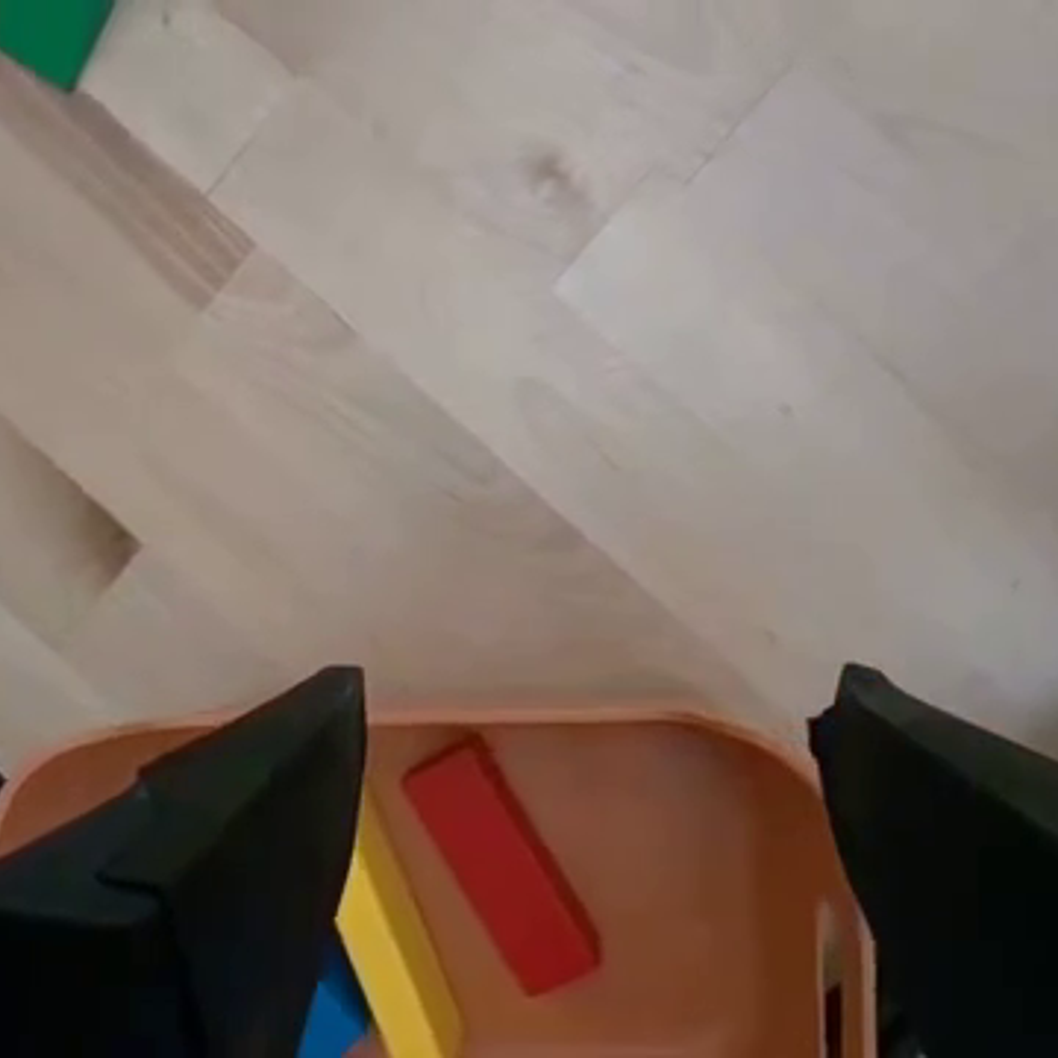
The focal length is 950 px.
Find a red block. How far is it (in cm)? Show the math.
Location: (501, 862)
Edges: (435, 752), (570, 979)
Apparent span = √((570 - 435)² + (979 - 752)²) = 264 px
Real span ≈ 7.9 cm
Distance from the camera = focal length · real span / apparent span = 950 · 7.9 / 264 = 28.4 cm
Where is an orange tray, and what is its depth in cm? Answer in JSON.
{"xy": [742, 771], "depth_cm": 28.2}
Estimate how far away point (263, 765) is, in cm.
7.5
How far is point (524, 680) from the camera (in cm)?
29.0
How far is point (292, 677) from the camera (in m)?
0.30
